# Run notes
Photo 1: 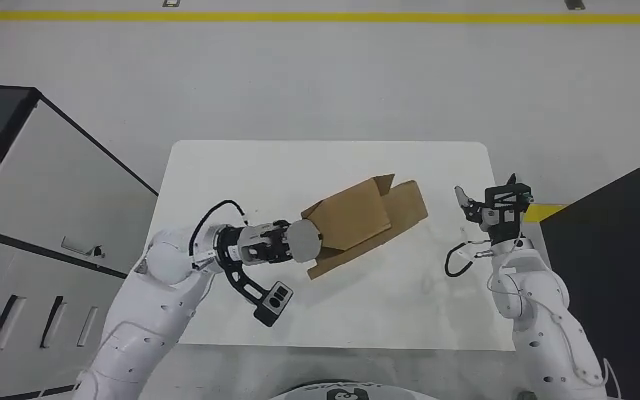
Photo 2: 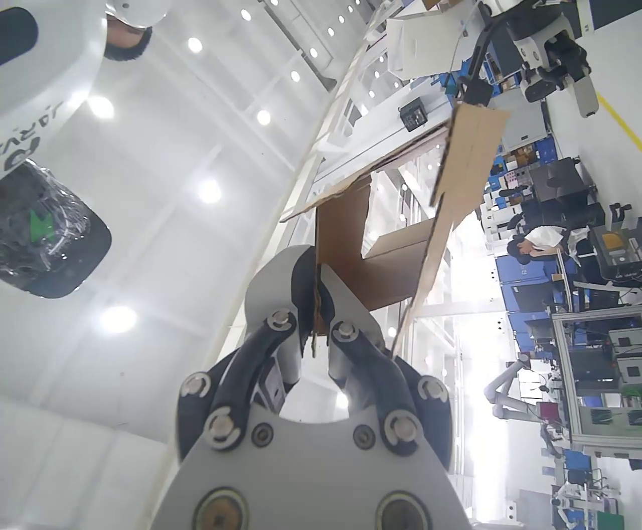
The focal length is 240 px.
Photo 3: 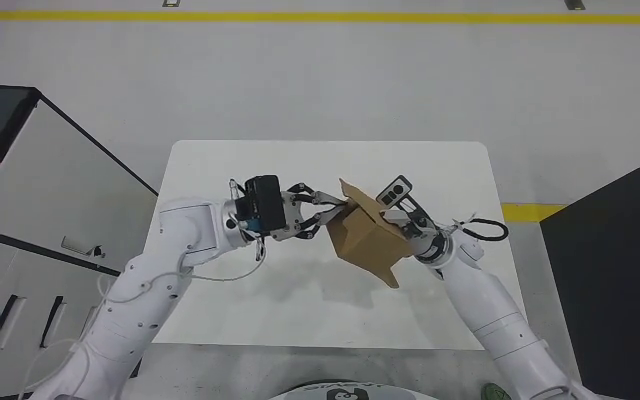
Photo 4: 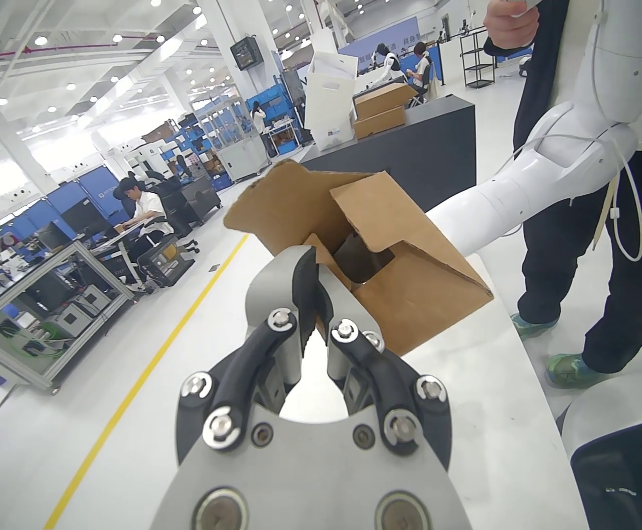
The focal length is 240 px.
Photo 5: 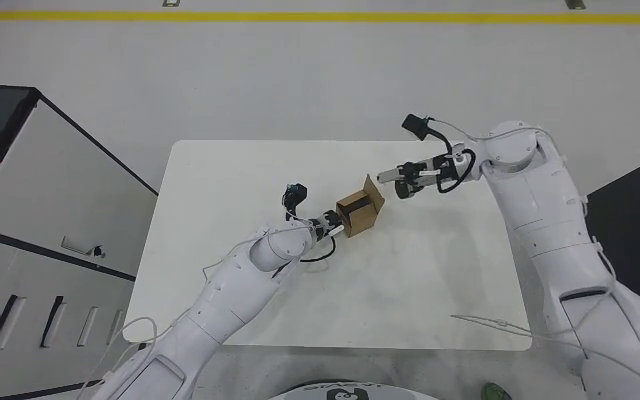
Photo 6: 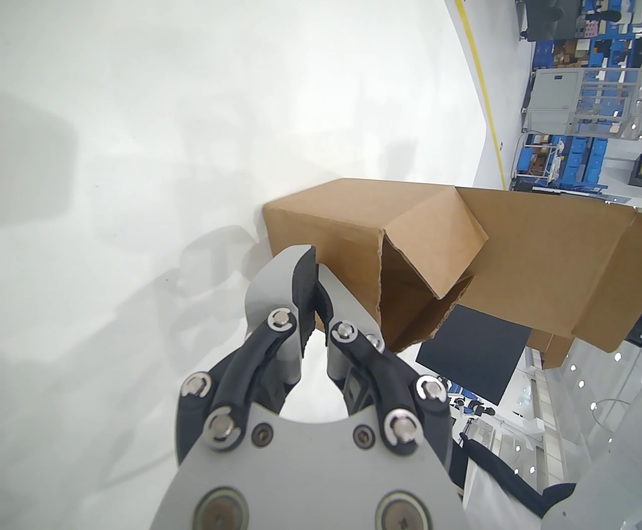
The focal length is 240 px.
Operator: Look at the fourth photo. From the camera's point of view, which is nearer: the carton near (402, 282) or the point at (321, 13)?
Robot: The carton near (402, 282).
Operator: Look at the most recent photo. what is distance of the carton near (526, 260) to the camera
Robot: ~0.4 feet.
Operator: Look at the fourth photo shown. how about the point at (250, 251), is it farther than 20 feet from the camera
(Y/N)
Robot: N.
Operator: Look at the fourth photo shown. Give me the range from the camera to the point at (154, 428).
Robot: ~4.4 feet.
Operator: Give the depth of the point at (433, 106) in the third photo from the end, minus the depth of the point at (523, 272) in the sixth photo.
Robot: 2.9 feet.
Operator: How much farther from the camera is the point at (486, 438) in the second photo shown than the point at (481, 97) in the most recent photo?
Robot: 13.3 feet.
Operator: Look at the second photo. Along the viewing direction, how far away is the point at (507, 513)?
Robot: ~17.4 feet.
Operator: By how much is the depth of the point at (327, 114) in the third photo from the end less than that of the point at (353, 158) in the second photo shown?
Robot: 21.6 feet.
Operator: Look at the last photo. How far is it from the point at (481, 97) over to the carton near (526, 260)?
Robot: ~10.8 feet.
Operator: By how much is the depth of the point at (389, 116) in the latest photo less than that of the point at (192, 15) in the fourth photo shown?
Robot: 17.5 feet.
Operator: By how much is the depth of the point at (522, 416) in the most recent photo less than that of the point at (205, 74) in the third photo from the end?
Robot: 5.2 feet.
